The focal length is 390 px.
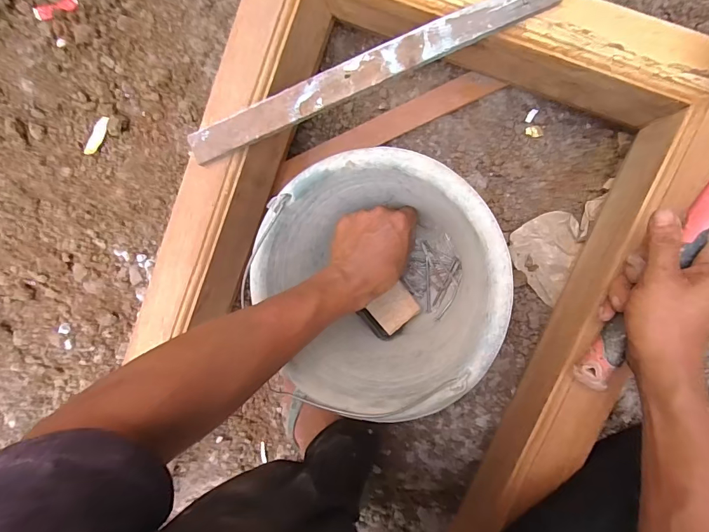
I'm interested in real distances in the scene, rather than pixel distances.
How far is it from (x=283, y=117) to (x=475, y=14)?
0.203 meters

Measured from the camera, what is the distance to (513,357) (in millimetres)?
499

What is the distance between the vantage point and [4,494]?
184 millimetres

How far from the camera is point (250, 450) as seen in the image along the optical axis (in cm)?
59.6

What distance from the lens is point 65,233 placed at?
613 millimetres

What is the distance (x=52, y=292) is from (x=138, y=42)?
40.3 centimetres

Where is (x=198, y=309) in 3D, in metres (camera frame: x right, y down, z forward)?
(-0.179, 0.051, 0.468)

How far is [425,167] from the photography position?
13.76 inches

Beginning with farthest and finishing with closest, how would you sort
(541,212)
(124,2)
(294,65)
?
(124,2) > (541,212) > (294,65)

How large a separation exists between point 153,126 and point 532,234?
54.7cm

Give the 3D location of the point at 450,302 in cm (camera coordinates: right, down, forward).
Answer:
(12.5, 4.7, 49.3)

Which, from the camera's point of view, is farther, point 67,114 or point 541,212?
point 67,114

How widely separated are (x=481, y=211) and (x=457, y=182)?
34mm

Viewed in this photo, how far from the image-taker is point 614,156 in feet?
1.562

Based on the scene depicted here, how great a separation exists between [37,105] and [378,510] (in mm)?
766

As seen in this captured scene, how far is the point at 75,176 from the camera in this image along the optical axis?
595 mm

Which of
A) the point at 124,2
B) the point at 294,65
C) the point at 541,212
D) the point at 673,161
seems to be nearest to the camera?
the point at 673,161

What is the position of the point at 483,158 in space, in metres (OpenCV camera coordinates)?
(0.171, -0.142, 0.496)

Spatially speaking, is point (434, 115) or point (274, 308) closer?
point (274, 308)

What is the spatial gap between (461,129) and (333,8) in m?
0.210

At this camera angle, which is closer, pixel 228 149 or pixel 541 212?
pixel 228 149

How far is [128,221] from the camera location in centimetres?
59.6

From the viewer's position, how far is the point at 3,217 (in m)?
0.646
